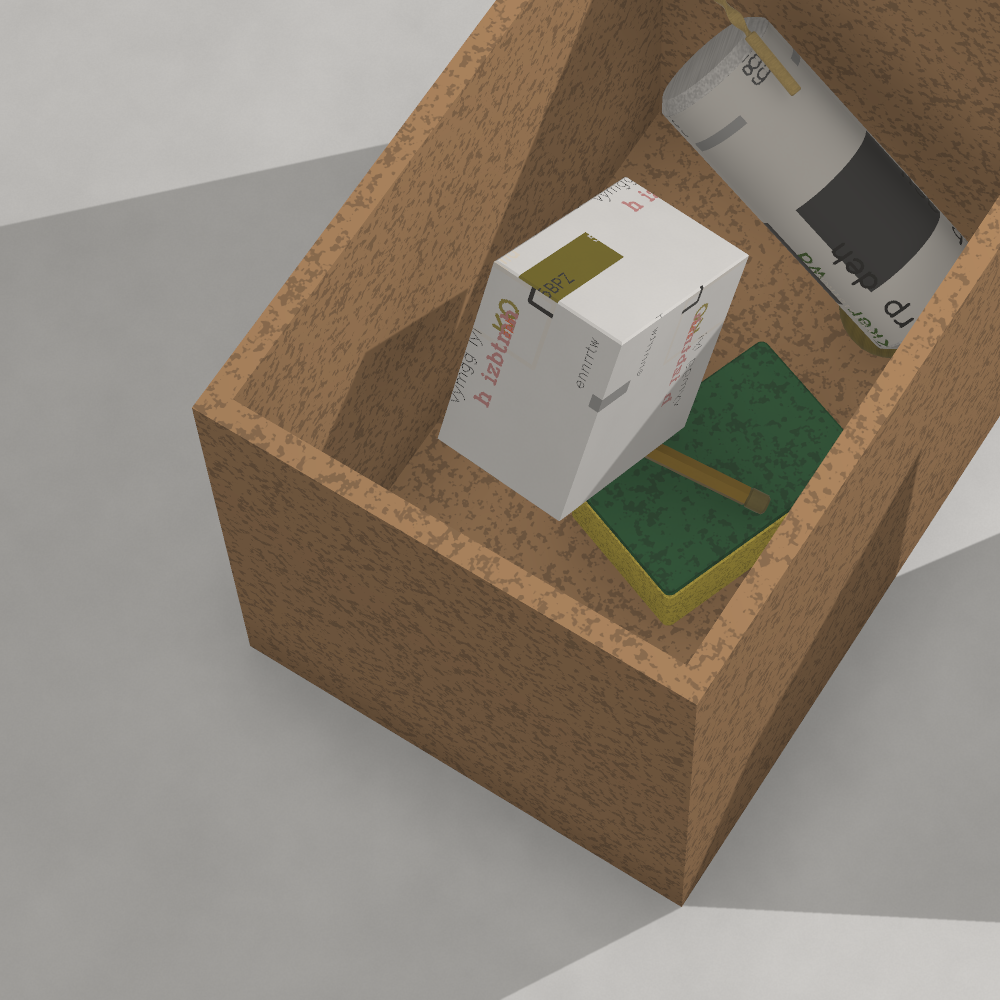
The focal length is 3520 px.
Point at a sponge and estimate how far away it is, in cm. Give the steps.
Position in the image: (696, 523)
Edges: (624, 577), (809, 391)
Size in pixels = sqrt((809 - 624)^2 + (577 - 391)^2) = 262 px
Real size: about 10.3 cm
Distance = focal length * real size / size in pixels = 3520 * 10.3 / 262 = 138.4 cm
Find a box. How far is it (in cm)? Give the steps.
Position in the image: (590, 346)
Edges: (501, 481), (675, 208)
Size in pixels = sqrt((675 - 501)^2 + (481 - 208)^2) = 324 px
Real size: about 12.1 cm
Distance = focal length * real size / size in pixels = 3520 * 12.1 / 324 = 131.5 cm
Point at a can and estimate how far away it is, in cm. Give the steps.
Position in the image: (815, 180)
Edges: (767, 227), (869, 133)
Size in pixels = sqrt((869 - 767)^2 + (227 - 133)^2) = 139 px
Real size: about 5.3 cm
Distance = focal length * real size / size in pixels = 3520 * 5.3 / 139 = 134.2 cm
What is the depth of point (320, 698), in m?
1.381
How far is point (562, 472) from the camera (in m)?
1.289
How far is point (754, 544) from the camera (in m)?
1.373
